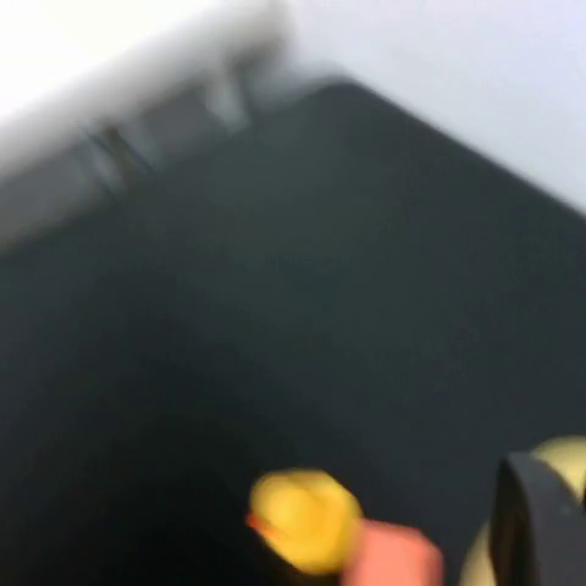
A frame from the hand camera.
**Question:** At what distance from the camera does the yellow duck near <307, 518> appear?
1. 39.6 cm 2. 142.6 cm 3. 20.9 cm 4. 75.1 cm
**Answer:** 1

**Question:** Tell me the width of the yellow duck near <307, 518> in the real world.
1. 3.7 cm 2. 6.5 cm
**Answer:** 2

